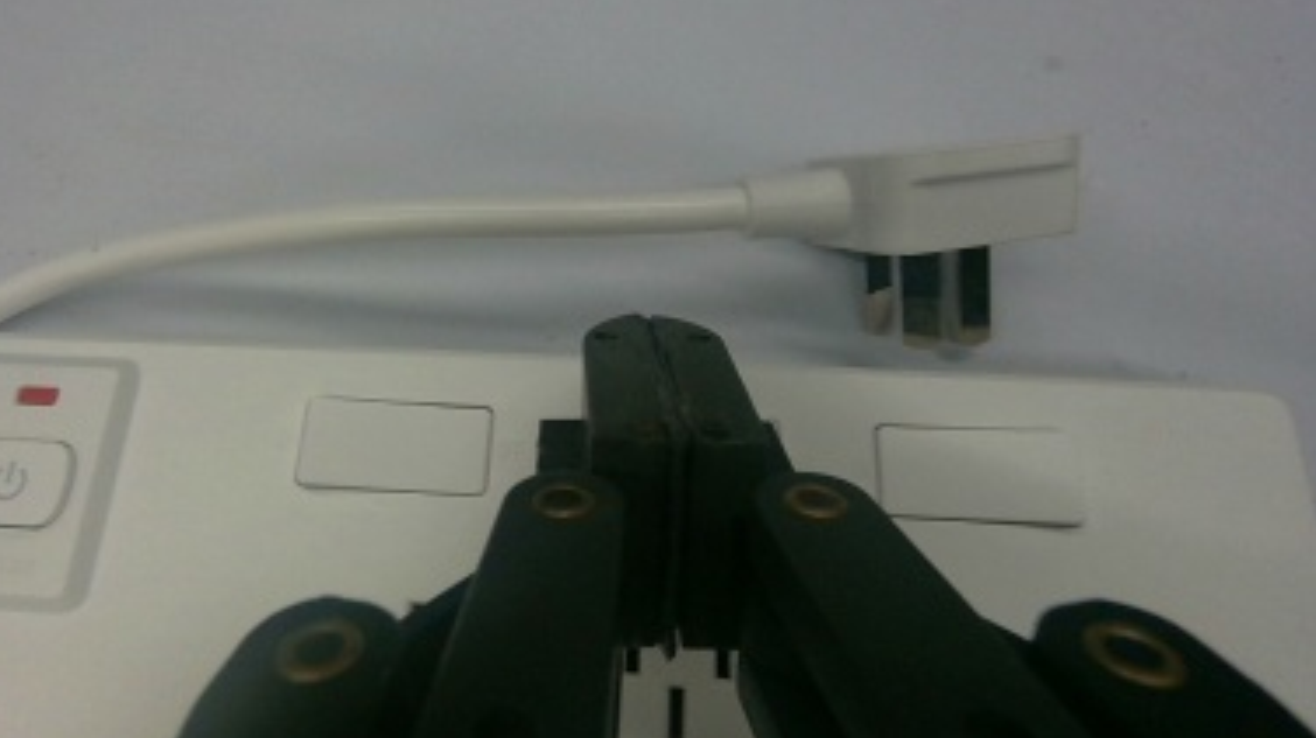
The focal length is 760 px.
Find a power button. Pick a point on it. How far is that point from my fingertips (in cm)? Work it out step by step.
Where the fingertips would meet: pixel (639, 379), depth ≈ 11.2 cm
Power button: pixel (12, 477), depth ≈ 11.6 cm
Ahead = object depth - fingertip depth = 11.6 - 11.2 = 0.4 cm
Right of the fingertips ≈ -9.6 cm
Down from the fingertips ≈ 1.5 cm
Total distance = √(ahead² + right² + down²) = √(0.4² + (-9.6)² + 1.5²) = 9.7 cm
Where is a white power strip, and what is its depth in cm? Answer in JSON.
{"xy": [278, 477], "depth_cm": 11.7}
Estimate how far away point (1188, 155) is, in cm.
15.6
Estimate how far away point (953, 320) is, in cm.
14.0
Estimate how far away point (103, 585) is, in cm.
11.3
